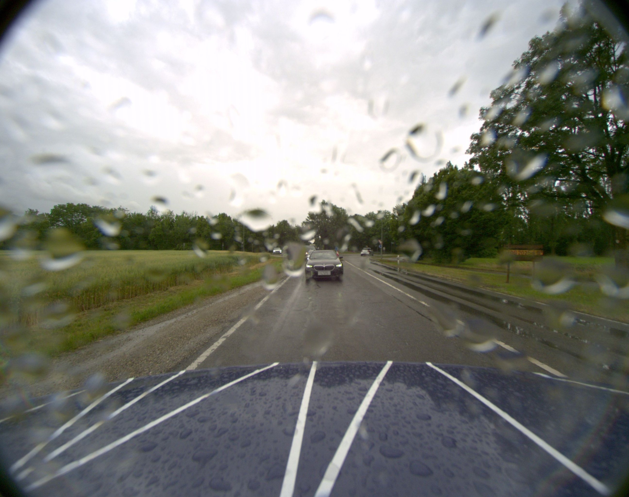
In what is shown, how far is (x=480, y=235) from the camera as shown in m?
21.0

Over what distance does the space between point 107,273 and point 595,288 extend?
64.0 ft

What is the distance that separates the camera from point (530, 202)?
47.6ft

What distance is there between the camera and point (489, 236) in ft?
68.0

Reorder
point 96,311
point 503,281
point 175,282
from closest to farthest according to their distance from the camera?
point 96,311
point 175,282
point 503,281

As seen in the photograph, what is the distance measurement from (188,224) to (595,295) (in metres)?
88.1

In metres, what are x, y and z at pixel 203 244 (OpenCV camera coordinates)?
(-33.77, -2.09, 66.75)

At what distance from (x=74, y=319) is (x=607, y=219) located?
23585 mm

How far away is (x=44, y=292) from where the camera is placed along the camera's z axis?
555 centimetres

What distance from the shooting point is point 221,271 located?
15142 mm

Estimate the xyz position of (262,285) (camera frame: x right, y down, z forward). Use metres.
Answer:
(-2.49, 1.62, 10.32)

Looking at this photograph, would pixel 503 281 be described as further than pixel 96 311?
Yes

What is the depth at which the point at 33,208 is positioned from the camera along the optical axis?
7325 cm

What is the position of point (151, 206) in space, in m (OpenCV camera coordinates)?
(-50.93, -13.76, 68.32)

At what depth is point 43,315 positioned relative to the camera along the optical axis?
18.4ft

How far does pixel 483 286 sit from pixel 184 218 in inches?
2938

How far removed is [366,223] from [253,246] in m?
40.0

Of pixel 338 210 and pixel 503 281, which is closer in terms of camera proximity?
pixel 503 281

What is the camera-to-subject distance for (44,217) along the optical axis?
74.6 metres

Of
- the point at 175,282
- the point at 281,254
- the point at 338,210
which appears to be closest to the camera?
the point at 175,282

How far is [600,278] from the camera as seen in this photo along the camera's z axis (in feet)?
37.4

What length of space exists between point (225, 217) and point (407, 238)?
55029 millimetres

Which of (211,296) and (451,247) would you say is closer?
(211,296)
